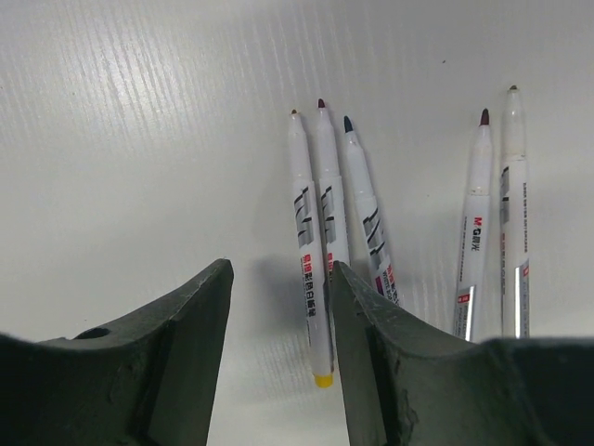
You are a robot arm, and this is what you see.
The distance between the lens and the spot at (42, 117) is 16.2 cm.
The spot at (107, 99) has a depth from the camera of 16.0 cm.
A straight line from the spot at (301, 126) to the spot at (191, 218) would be 6.5 cm long.
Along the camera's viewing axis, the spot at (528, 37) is 14.9 cm out.
